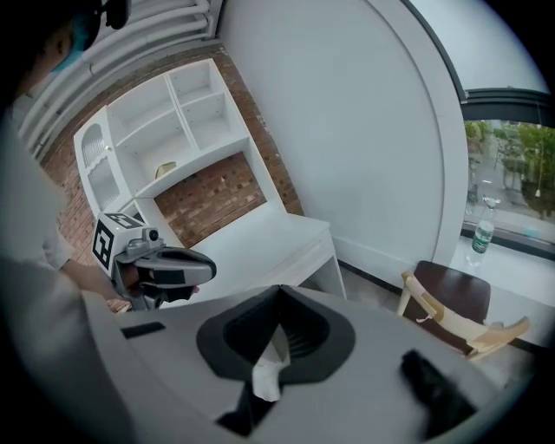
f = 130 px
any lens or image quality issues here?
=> Strong fisheye distortion, dark corners, slightly soft
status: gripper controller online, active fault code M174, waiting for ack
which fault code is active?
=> M174
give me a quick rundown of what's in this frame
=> A wide fisheye view of a room with a white desk and hutch against a brick wall, tilted in the frame. A person on the left holds a gripper device with black-and-white markers, and another dark gripper is at the bottom center. On the right there's a wooden chair with a dark seat and a clear bottle by a window.
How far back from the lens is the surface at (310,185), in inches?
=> 39.3 in
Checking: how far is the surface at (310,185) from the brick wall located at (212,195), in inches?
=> 29.8 in
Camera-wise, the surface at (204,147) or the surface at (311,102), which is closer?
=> the surface at (311,102)
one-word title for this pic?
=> Workspace
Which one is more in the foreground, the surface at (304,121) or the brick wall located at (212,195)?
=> the surface at (304,121)
